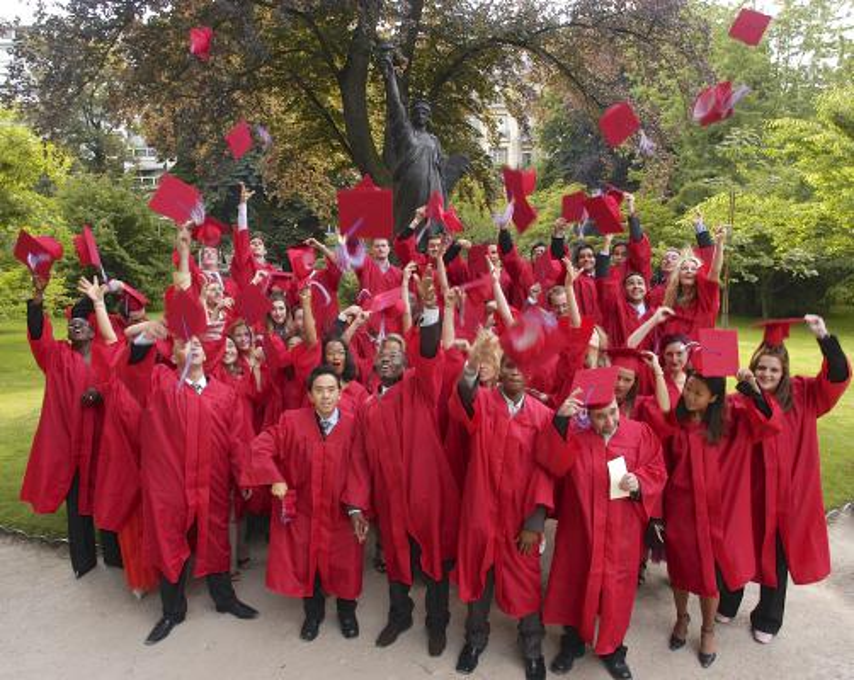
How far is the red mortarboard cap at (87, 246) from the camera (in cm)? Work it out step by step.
Endpoints: (84, 224), (97, 269)
Physical size ~ 36.2 cm
Size in the image = sqrt((97 - 84)**2 + (269 - 224)**2) = 47 px
Focal length ~ 710 px
Depth = focal length * physical size / size in the image = 710 * 36.2 / 47 = 546.9 cm
